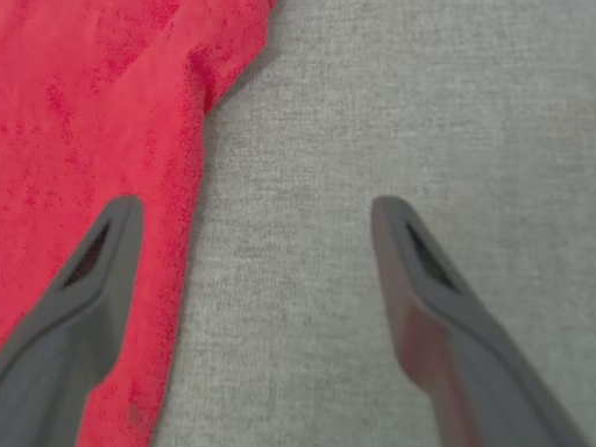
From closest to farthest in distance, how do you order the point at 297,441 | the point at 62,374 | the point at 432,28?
the point at 62,374
the point at 297,441
the point at 432,28

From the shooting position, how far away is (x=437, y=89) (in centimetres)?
18.5

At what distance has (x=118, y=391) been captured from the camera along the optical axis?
16.1 centimetres

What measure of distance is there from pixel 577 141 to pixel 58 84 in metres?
0.173

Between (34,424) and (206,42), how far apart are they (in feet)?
0.468

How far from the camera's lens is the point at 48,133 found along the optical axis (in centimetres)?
19.0

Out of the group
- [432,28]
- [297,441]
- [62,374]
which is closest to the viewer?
[62,374]

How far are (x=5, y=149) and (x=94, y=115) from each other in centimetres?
3.4

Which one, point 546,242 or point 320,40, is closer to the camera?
point 546,242

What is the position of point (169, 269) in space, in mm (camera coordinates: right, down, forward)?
(-39, 14, 171)

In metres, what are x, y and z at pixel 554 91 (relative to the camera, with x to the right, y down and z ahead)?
(0.080, -0.042, 0.182)

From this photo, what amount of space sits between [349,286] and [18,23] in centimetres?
15.8

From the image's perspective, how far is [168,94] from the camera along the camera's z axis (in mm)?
180

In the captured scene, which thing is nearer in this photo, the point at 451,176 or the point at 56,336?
the point at 56,336

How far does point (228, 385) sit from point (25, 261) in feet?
0.252

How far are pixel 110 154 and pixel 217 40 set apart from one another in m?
0.052

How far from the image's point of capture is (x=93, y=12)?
0.666 feet

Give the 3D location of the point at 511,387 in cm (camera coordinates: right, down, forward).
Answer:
(2.6, 2.0, 7.4)

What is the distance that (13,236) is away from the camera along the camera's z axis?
181 millimetres

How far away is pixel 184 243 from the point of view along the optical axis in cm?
17.4

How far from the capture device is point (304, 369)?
6.51 inches

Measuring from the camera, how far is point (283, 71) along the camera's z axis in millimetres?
191

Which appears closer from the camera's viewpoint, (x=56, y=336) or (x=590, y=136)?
(x=56, y=336)
